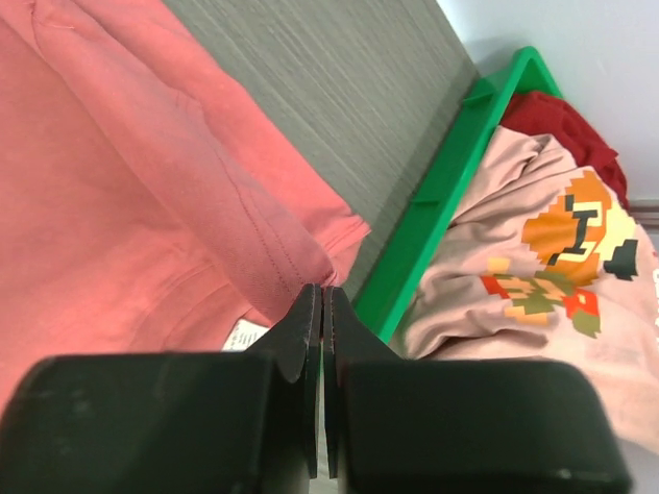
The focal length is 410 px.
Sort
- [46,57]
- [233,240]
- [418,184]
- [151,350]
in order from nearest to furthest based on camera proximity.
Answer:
[233,240]
[46,57]
[151,350]
[418,184]

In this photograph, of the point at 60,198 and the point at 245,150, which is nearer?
the point at 60,198

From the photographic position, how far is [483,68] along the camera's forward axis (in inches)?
17.59

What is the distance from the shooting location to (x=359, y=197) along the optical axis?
35.7 cm

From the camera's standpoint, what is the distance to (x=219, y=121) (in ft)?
0.897

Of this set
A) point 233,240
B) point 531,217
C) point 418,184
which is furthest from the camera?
point 418,184

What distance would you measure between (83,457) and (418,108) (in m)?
0.403

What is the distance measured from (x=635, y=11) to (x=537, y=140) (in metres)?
0.124

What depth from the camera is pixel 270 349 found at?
85 millimetres

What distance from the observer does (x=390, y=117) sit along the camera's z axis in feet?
1.217

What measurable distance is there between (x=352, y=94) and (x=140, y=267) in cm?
21.8

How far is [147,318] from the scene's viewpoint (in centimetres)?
26.7

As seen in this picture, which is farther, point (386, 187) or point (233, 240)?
point (386, 187)

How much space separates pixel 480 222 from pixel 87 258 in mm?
309

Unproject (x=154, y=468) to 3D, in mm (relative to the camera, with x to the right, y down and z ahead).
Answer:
(-12, 16, 29)

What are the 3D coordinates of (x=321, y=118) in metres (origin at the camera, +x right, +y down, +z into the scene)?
(-0.006, -0.105, 0.331)

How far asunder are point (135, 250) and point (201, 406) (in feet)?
0.840

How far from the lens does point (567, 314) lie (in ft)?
1.004

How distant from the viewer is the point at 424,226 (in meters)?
0.344

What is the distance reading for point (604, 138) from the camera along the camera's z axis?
44.2 centimetres

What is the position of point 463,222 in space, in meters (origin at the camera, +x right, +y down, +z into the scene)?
(0.122, -0.022, 0.372)

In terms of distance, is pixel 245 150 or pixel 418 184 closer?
pixel 245 150

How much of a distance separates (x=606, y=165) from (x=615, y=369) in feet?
0.727
